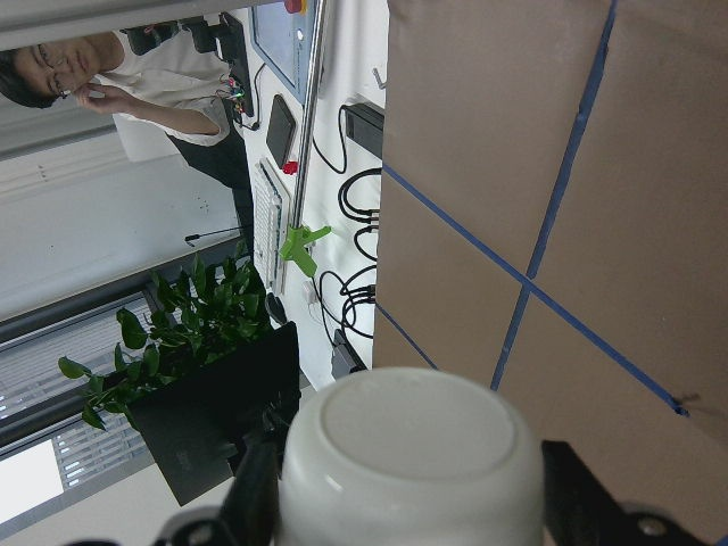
<question>Checking: how far is the surface at (33, 183) from the surface at (663, 312) (cm)?</question>
<answer>around 353.0 cm</answer>
<question>Pick the farther one: the surface at (584, 141) or the surface at (304, 315).</question>
<answer>the surface at (304, 315)</answer>
<question>I'd like to know which is nearer the camera: the surface at (159, 71) or the surface at (33, 183).</question>
<answer>the surface at (159, 71)</answer>
<question>Less than 80 cm between the lens and the surface at (663, 312)?</question>
<answer>yes</answer>
